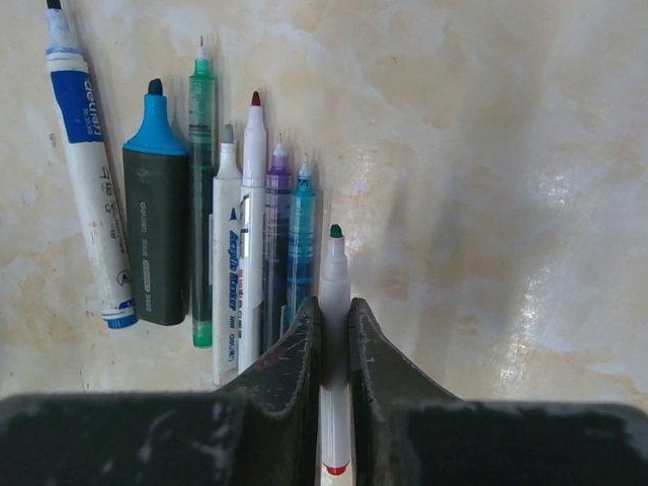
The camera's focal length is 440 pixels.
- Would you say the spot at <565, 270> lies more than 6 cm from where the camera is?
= Yes.
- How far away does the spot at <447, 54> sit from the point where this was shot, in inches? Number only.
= 5.6
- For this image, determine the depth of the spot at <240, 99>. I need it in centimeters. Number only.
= 16.9
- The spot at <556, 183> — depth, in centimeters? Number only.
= 13.8
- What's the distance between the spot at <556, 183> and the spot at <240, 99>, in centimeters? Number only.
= 11.7
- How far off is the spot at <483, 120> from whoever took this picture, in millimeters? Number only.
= 142
